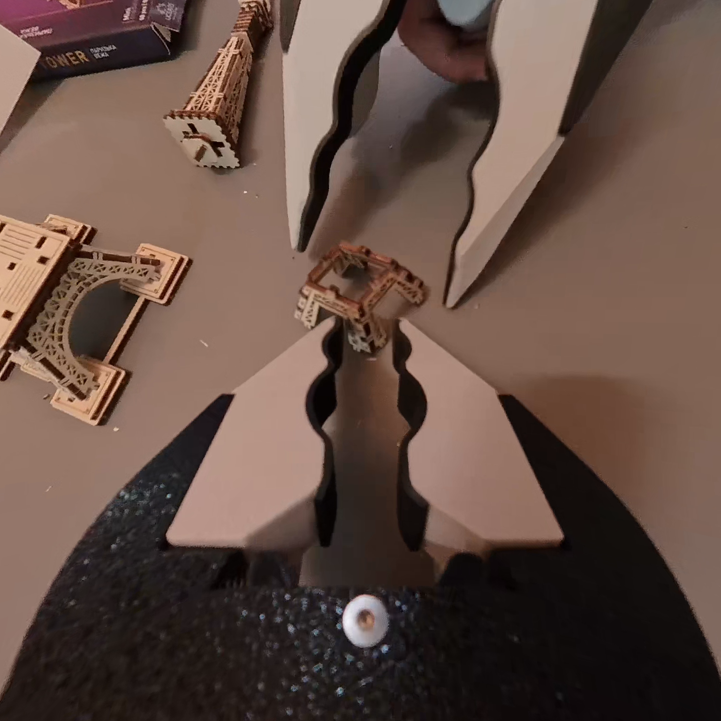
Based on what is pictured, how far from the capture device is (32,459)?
0.165m

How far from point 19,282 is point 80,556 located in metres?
0.130

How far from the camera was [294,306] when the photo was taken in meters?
0.166

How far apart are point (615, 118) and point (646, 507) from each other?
0.165 meters

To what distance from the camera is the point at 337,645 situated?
4.8cm

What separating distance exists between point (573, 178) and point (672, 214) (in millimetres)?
41

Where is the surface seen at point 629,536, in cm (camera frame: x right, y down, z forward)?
(4.6, 3.0, 6.3)

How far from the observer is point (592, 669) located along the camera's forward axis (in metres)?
0.045

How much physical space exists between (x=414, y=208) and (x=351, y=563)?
0.487 ft

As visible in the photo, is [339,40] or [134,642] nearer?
[134,642]

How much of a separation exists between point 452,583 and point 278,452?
0.042 m

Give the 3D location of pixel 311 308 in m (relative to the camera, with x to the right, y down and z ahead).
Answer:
(-0.019, -0.020, 0.148)

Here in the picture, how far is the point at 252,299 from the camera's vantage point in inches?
6.72

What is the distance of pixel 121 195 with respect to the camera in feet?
0.652

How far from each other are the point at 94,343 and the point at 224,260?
0.070 metres

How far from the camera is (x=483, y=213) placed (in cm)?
12.6

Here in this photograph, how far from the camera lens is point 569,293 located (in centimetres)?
14.9

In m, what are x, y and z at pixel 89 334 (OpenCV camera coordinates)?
(-0.125, -0.012, 0.178)

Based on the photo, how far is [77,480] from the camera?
0.523 feet
